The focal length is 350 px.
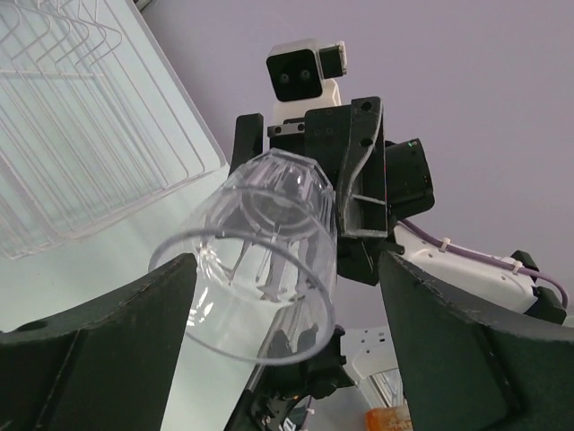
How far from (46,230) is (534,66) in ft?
2.654

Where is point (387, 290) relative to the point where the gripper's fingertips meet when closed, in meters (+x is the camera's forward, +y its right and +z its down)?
(-0.014, 0.040, 0.010)

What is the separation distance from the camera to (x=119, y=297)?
0.095m

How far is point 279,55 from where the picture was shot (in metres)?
0.284

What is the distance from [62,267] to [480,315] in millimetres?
417

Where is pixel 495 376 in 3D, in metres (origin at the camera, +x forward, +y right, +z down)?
(0.065, 0.038, 0.029)

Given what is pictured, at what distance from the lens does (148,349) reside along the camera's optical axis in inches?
3.94

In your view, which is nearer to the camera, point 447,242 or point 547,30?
point 447,242

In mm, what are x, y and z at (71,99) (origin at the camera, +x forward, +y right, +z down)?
(478, -302, -164)

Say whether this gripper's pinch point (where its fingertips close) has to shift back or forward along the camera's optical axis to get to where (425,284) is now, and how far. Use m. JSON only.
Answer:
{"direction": "back", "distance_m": 0.046}

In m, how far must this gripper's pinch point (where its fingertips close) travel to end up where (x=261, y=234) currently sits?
0.021

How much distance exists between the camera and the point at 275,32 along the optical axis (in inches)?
28.42

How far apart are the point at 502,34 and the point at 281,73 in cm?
55.7

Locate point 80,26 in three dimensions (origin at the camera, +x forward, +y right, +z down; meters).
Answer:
(0.552, -0.334, -0.305)

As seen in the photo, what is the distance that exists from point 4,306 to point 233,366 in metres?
0.320

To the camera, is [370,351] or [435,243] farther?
[370,351]

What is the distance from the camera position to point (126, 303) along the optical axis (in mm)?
91

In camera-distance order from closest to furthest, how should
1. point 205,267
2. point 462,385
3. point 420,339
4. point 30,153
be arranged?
point 462,385 < point 420,339 < point 205,267 < point 30,153

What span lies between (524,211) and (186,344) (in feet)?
2.286

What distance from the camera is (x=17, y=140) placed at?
1.284 feet

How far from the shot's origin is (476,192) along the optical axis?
28.73 inches

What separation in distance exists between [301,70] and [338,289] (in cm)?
66.9

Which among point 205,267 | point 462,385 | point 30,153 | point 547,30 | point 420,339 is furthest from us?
point 547,30

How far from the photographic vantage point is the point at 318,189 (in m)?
0.201

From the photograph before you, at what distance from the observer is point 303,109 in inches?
12.12

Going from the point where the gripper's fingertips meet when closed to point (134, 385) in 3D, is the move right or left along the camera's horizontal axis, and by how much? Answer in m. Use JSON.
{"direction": "left", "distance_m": 0.039}

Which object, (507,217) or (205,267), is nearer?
(205,267)
